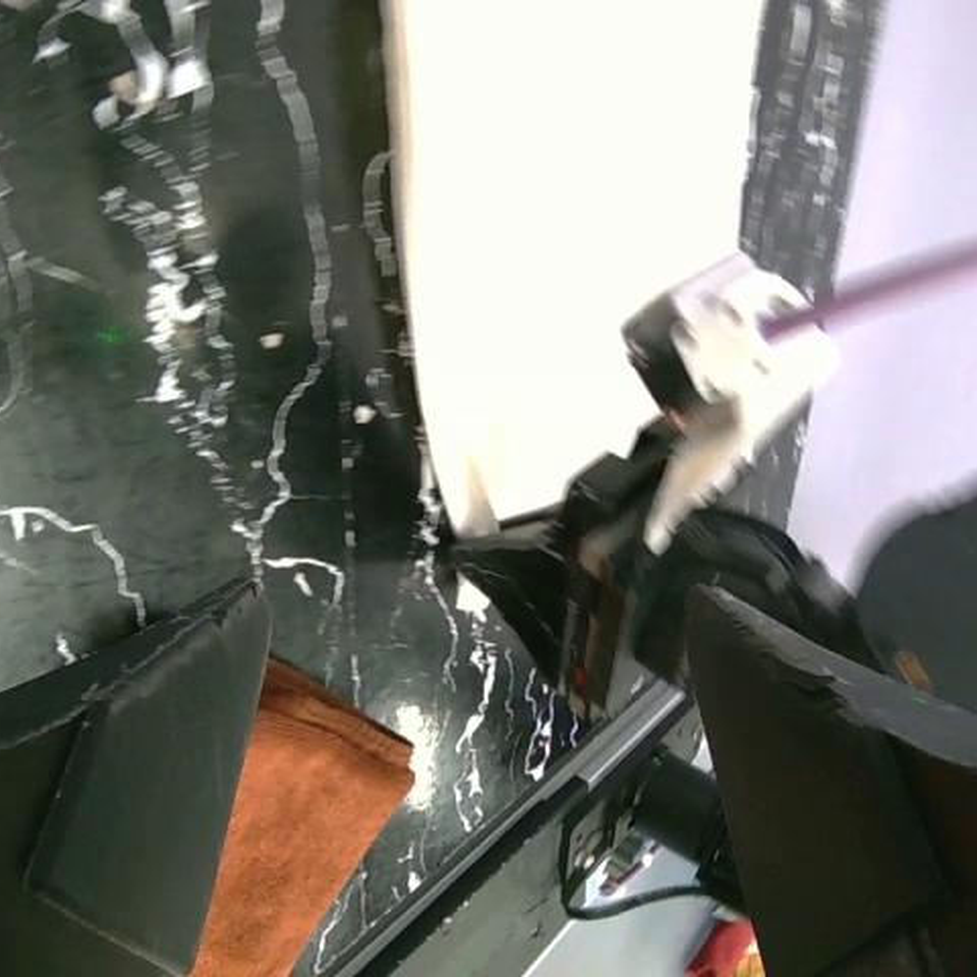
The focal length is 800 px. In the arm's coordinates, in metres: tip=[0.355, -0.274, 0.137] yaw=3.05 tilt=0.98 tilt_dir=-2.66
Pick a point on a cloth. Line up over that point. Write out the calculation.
Cloth: pixel (322, 782)
Where the gripper would land: (133, 451)
Gap right in the picture: about 0.035 m
Gap up in the picture: about -0.129 m
Picture right, in the arm's axes = (cos(yaw), sin(yaw)) = (cos(3.05), sin(3.05)) = (-0.996, 0.091)
Picture up, in the arm's axes = (-sin(yaw), cos(yaw)) = (-0.091, -0.996)
Move = gap right * picture right + gap up * picture up = 0.035 * (-0.996, 0.091) + (-0.129) * (-0.091, -0.996) = (-0.023, 0.132) m
New position = tip + move = (0.355, -0.274) + (-0.023, 0.132) = (0.332, -0.142) m
Distance to move = sqrt((-0.023)^2 + 0.132^2) = 0.134 m
Lined up already (within 0.02 m)? 0.134 >= 0.02, so no
